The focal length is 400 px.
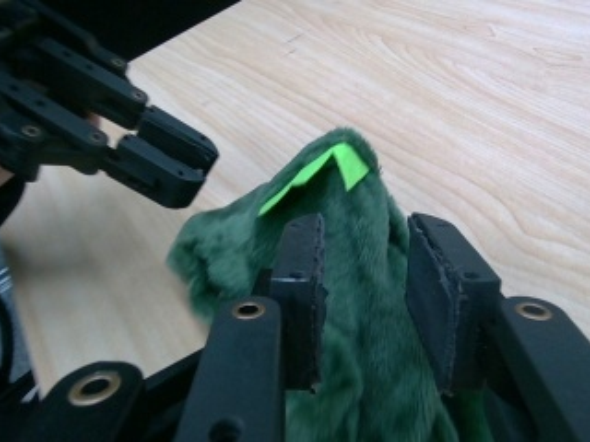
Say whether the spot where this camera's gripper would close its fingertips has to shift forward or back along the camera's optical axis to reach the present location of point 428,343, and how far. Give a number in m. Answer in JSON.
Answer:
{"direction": "back", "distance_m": 0.026}

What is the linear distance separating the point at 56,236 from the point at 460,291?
32.2 centimetres

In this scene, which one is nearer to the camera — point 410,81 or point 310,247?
point 310,247

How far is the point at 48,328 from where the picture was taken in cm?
26.0

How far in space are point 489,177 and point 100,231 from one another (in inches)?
10.71

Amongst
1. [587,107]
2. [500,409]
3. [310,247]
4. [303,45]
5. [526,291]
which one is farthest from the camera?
[303,45]

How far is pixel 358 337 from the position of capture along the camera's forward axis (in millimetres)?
163

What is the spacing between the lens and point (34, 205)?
1.148 ft

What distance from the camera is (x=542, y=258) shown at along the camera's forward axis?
19.4 cm

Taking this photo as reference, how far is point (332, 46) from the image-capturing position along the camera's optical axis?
1.259 feet

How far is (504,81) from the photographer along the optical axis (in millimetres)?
286

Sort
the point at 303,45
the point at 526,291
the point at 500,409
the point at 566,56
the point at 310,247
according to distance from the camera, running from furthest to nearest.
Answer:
the point at 303,45 → the point at 566,56 → the point at 526,291 → the point at 310,247 → the point at 500,409

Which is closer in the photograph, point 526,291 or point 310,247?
point 310,247

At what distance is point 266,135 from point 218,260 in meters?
0.137

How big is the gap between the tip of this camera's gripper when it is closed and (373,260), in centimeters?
6.2

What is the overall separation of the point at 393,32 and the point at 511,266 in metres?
0.268

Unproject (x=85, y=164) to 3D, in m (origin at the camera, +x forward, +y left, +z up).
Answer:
(0.180, 0.089, 0.024)

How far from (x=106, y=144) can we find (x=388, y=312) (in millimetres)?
139

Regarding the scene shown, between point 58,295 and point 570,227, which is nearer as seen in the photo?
point 570,227

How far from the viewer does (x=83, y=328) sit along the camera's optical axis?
0.829 feet

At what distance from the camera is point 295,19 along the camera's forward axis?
0.443m

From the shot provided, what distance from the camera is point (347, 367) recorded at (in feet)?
0.521

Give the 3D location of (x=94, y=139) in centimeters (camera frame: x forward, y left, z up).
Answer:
(17.8, 8.4, 3.5)

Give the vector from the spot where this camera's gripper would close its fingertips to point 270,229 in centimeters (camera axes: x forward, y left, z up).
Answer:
(9.0, 3.1, 0.2)

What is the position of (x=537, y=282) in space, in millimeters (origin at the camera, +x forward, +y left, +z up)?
(187, -120, -31)

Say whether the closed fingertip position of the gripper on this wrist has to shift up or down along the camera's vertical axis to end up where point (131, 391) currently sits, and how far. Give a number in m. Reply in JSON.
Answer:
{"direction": "down", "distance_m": 0.017}

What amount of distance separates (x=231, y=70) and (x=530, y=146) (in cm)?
28.7
